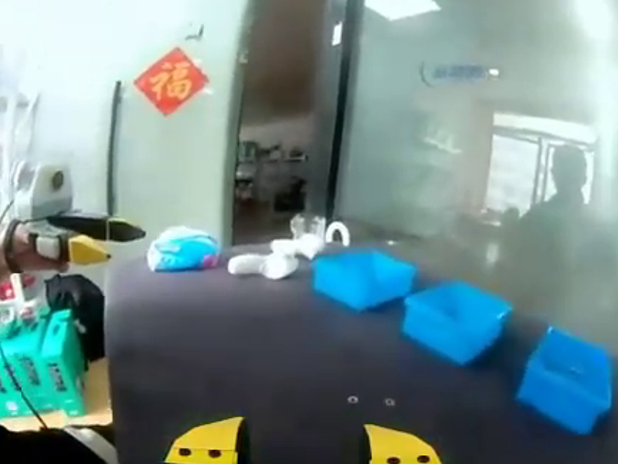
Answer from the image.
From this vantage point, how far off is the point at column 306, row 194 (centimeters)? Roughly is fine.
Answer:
Approximately 106 centimeters.
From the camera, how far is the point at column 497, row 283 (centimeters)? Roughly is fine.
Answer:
Approximately 58 centimeters.
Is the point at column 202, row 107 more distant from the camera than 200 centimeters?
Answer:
No.
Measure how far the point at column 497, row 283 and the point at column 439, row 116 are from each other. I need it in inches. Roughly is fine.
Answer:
Approximately 17 inches.
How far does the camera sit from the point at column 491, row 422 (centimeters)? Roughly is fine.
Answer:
Approximately 22 centimeters.
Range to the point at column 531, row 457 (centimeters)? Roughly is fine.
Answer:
Approximately 16 centimeters.
